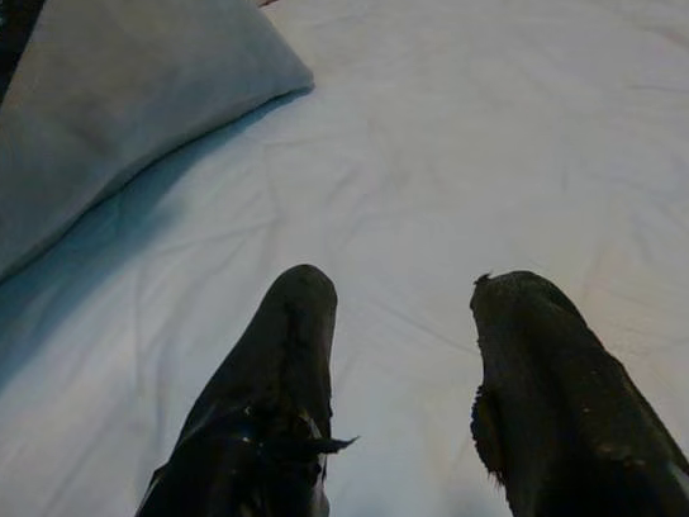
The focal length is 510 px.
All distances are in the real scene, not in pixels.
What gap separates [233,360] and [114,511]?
0.21 metres

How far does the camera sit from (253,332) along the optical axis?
0.257 feet

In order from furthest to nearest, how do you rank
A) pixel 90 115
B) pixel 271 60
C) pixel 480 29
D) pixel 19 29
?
pixel 480 29, pixel 271 60, pixel 90 115, pixel 19 29

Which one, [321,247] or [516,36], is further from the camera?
[516,36]

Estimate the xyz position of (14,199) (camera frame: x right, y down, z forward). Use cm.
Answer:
(-17.4, -3.1, 27.3)

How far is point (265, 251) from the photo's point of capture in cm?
32.5

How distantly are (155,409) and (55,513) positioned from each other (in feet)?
0.19

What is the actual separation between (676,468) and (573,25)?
566 mm

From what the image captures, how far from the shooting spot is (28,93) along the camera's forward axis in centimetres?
27.6

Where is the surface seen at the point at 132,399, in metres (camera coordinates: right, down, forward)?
(-0.110, 0.073, 0.268)

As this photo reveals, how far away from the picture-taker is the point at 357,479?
0.23 metres

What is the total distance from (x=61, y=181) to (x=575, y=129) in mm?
363

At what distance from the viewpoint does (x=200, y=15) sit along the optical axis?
35.9 centimetres

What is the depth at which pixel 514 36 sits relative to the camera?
0.51 metres

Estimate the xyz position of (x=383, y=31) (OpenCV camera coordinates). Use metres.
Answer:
(0.041, -0.244, 0.538)

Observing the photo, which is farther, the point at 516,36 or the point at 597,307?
the point at 516,36

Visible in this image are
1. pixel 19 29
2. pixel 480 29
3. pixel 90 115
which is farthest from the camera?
pixel 480 29

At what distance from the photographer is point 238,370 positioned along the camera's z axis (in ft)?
0.23

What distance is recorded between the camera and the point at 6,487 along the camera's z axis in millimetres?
248

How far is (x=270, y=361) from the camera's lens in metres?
0.07

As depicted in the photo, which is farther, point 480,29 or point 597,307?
point 480,29

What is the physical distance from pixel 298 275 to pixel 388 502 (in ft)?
0.55
